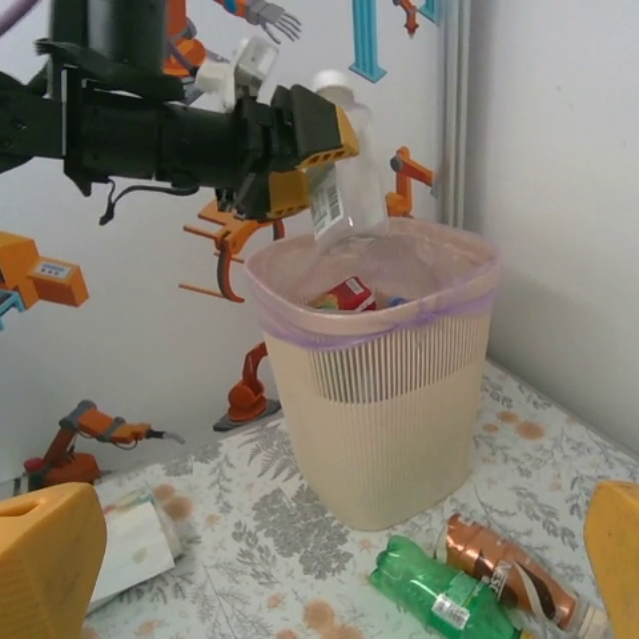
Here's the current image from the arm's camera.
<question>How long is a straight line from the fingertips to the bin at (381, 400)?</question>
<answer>424 mm</answer>
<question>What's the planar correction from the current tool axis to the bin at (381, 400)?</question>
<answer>right by 38 mm, then down by 227 mm</answer>
